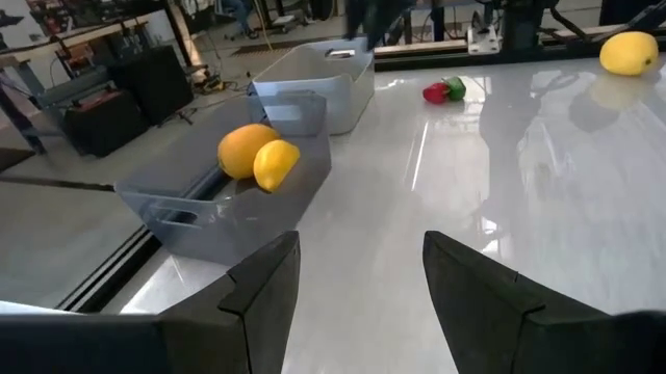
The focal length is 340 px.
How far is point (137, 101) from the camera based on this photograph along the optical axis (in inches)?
117.29

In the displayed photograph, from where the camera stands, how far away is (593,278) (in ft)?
0.739

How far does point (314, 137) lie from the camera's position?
352 millimetres

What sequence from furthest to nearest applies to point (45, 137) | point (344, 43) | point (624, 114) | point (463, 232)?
1. point (45, 137)
2. point (344, 43)
3. point (624, 114)
4. point (463, 232)

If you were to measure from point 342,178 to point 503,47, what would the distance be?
1.326 ft

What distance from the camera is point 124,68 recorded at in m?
2.822

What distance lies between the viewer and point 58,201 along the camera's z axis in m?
2.265

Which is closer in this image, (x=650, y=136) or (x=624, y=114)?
(x=650, y=136)

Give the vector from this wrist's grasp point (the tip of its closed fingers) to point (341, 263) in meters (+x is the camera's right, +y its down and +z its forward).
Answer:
(-0.005, 0.041, 0.167)

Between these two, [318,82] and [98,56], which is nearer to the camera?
[318,82]

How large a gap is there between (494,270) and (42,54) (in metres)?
3.586

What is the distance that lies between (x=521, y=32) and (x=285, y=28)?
5.044m

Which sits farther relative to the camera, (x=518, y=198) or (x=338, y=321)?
(x=518, y=198)

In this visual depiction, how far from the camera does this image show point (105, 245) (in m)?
1.770

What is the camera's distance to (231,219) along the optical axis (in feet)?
0.836

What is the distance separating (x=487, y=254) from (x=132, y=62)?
3359mm

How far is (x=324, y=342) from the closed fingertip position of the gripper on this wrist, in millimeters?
142

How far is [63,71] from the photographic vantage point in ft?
9.478

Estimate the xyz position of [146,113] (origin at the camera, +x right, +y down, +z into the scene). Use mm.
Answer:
(-1714, -691, 3035)

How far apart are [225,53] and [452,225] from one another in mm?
4739

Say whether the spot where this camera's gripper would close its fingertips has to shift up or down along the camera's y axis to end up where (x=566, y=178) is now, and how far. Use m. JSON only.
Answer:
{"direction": "up", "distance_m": 0.030}

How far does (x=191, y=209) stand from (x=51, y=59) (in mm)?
3547

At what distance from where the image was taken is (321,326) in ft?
0.765

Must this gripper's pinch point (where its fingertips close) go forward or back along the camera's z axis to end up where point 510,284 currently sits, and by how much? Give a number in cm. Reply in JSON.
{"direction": "back", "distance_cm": 3.9}

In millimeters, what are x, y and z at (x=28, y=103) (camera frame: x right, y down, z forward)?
(-2726, -770, 2965)

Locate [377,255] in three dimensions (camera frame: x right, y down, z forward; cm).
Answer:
(3.5, 5.4, 27.7)

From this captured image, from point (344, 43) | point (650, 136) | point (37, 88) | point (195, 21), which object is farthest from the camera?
point (195, 21)
